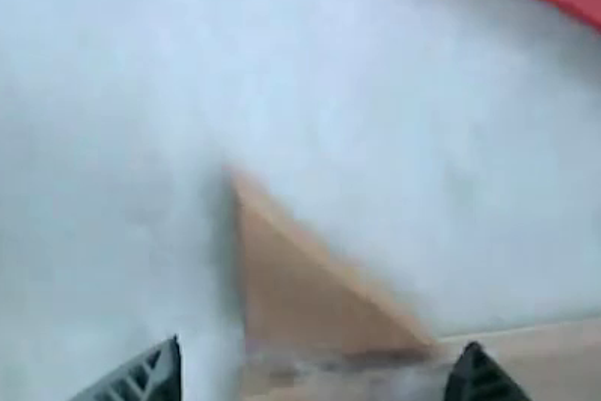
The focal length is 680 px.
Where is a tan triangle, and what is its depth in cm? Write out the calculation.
Pixel: (306, 302)
Opposite edges: (260, 346), (335, 257)
Apparent size = √((335 - 260)² + (346 - 257)²) = 116 px
True size ≈ 2.3 cm
Distance from the camera = focal length × true size / apparent size = 680 × 2.3 / 116 = 13.5 cm
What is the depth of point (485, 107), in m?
0.113
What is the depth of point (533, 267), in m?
0.125
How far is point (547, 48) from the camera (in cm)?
10.8
